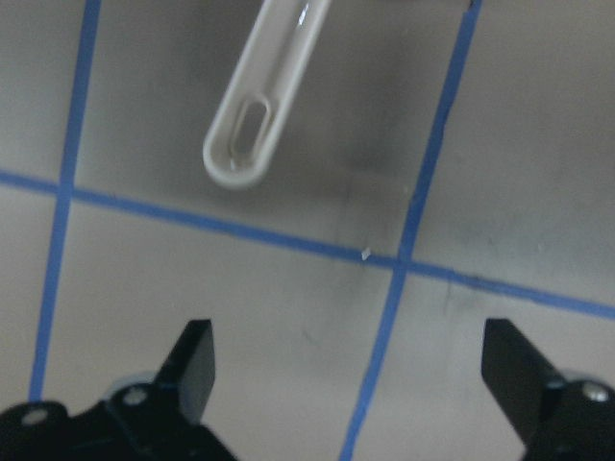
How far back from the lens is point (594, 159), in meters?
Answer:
0.289 m from the camera.
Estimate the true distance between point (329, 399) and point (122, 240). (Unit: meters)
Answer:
Around 0.178 m, point to point.
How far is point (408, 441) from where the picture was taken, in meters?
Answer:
Its depth is about 0.323 m.
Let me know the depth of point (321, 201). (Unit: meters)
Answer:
0.292 m from the camera.
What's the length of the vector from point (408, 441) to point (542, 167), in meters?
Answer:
About 0.211 m, straight-line.
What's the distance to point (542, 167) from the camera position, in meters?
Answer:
It's 0.289 m away.
